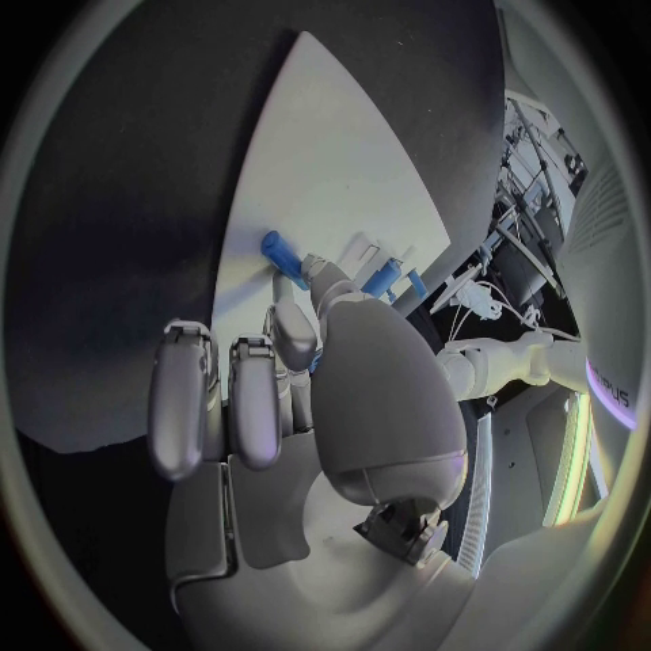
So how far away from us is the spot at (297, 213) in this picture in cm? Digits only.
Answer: 10.5
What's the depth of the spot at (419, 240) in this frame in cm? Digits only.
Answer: 22.1
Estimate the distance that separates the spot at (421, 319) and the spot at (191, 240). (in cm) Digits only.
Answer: 240.9
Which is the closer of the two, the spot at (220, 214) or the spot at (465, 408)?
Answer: spot at (220, 214)
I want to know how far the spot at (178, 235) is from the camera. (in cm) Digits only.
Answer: 7.6
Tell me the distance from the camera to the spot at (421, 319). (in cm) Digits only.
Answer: 208.5
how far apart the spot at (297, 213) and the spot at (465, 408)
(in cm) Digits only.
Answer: 294.9
